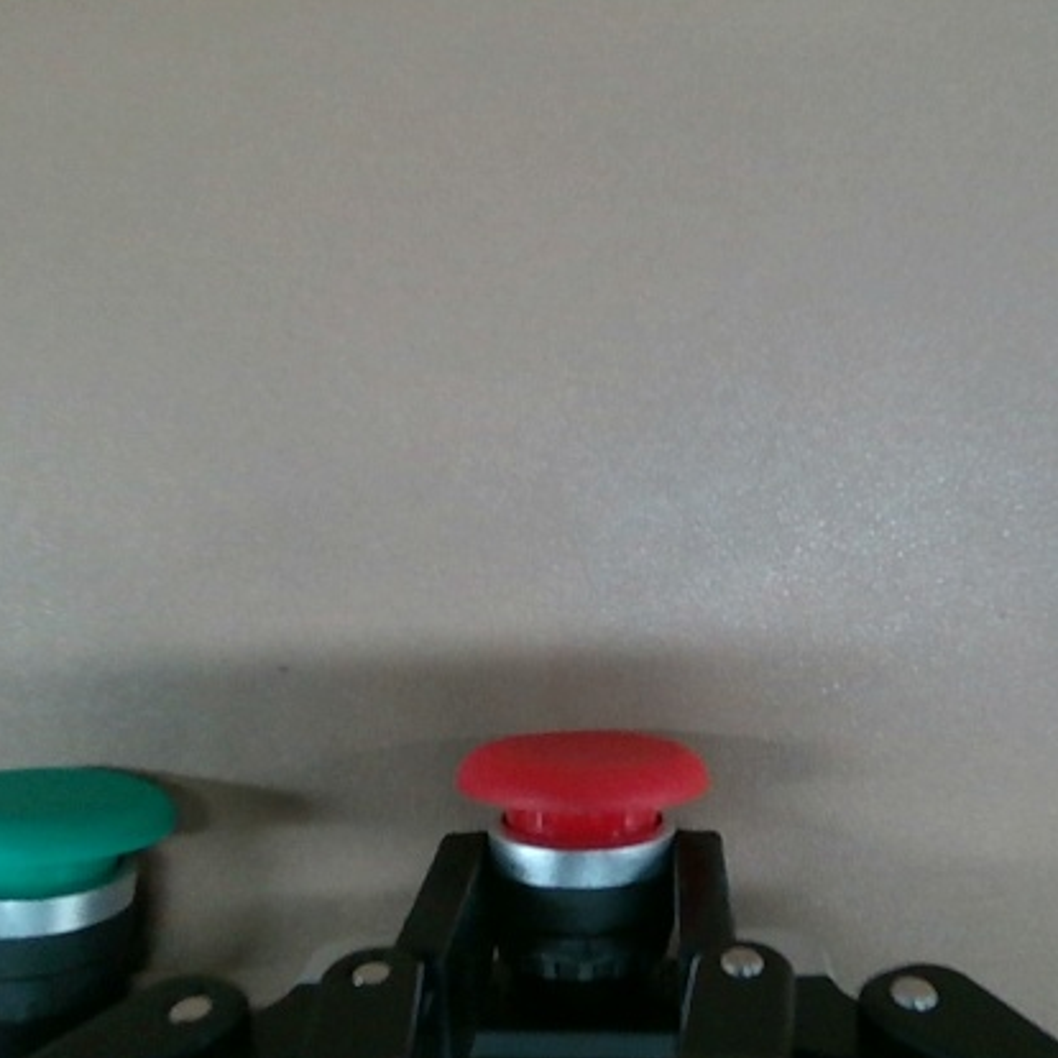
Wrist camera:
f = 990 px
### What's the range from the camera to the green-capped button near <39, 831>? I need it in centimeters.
15.2 centimeters

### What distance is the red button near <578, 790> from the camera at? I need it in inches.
5.7 inches

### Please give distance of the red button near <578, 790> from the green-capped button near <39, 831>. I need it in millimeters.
85 millimeters

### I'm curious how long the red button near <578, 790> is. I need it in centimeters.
3.7 centimeters

